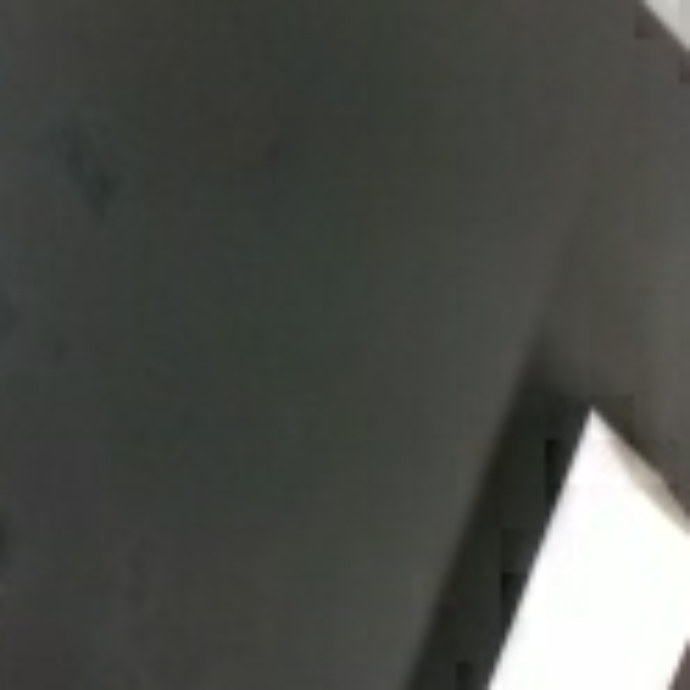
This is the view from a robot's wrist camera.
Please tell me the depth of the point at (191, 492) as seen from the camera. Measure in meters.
0.222 meters
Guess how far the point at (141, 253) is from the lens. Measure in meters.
0.212 meters
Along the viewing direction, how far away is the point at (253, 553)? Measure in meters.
0.226 meters
